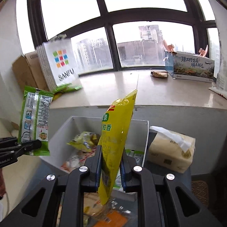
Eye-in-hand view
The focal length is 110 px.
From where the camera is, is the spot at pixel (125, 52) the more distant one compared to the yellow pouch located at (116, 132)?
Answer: Yes.
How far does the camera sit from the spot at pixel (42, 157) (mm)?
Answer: About 256 mm.
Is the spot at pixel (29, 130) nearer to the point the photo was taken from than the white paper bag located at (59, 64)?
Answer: Yes.
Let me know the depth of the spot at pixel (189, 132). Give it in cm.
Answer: About 35.2 cm.
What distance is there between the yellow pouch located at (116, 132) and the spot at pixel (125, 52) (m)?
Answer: About 0.857 m.
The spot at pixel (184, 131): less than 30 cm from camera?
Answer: No.
